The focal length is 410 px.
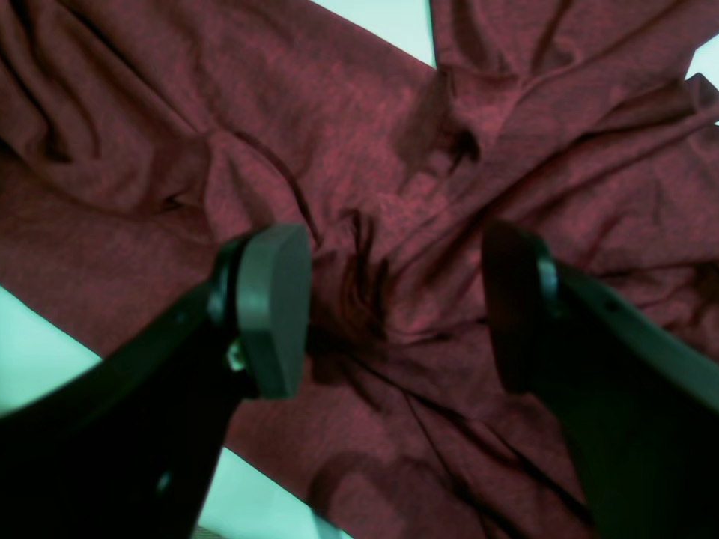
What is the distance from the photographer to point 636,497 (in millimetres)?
63

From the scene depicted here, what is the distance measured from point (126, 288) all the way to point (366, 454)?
0.432 ft

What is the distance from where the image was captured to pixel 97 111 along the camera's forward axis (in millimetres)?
190

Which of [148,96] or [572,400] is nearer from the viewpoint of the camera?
[572,400]

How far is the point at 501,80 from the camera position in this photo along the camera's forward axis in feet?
0.556

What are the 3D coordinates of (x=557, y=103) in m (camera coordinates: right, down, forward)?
(0.084, -0.070, 0.168)

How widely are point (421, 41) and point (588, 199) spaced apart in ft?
0.327

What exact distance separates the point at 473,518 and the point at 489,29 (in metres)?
0.215

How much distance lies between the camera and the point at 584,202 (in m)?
0.169

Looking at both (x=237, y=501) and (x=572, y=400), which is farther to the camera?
(x=237, y=501)

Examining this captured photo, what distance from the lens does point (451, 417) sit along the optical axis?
0.182 metres

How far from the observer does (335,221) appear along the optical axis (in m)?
0.180

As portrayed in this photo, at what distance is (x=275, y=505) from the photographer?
7.67 inches

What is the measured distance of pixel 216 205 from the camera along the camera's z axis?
0.182 m

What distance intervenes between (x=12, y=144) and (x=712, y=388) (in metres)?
0.258

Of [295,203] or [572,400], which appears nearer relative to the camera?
[572,400]

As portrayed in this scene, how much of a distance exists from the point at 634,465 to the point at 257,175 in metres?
0.166

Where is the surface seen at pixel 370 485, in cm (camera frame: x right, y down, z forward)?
(0.5, 9.8, 18.5)

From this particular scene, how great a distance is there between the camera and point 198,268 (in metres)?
0.193

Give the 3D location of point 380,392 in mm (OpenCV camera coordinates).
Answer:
(10, 55, 184)
